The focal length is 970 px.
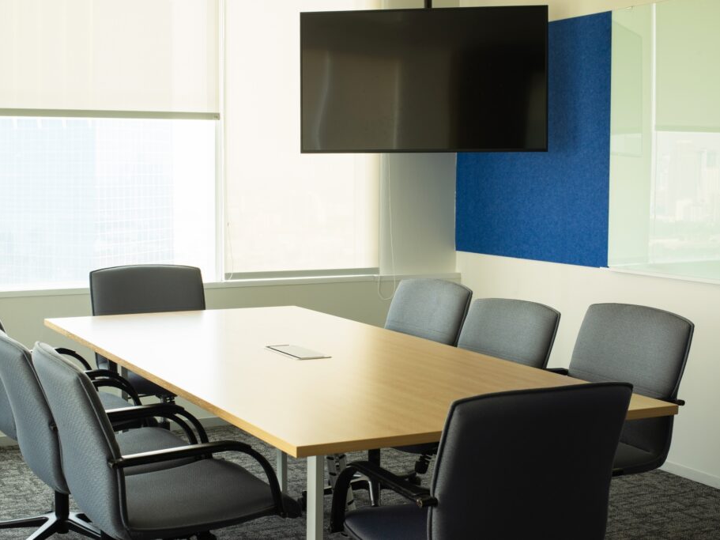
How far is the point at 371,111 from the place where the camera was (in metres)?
5.79

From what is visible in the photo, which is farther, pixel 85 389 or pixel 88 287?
pixel 88 287

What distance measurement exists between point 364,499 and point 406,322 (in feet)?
2.89

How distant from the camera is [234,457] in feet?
17.6

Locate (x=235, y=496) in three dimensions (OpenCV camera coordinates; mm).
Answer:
(-382, 699, 2987)

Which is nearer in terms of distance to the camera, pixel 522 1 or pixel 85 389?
pixel 85 389

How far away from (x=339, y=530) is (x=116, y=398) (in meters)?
1.75

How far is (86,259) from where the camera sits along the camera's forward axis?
5742mm

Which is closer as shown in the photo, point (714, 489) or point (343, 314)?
point (714, 489)

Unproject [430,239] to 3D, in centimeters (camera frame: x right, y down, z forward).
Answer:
(49, -21, 672)

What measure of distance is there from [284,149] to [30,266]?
172 centimetres

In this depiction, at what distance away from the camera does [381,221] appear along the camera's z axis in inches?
259

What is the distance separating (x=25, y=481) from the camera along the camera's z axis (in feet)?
15.8

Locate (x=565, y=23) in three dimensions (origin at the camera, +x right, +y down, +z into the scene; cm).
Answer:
(121, -145, 572)

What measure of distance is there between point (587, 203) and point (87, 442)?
12.1ft

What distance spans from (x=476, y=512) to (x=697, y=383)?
2899 millimetres

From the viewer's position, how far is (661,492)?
15.8 ft

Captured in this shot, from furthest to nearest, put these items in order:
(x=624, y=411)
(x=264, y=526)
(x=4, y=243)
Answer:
(x=4, y=243), (x=264, y=526), (x=624, y=411)

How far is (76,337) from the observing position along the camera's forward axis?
4.22 m

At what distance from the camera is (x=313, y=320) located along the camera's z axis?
4.76 meters

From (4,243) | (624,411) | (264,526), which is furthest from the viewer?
(4,243)

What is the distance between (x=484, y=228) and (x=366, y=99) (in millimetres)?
1333

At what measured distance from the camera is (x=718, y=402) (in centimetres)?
486
